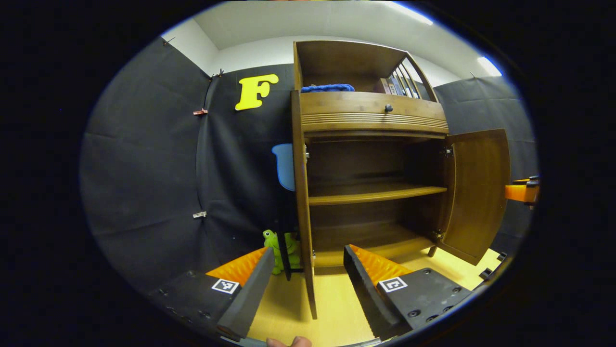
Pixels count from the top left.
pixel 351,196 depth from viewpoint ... 47.2 cm
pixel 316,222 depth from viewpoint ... 82.3 cm
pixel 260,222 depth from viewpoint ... 94.7 cm
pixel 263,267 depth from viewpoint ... 10.2 cm
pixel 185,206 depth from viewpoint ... 66.2 cm
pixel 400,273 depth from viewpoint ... 7.2 cm
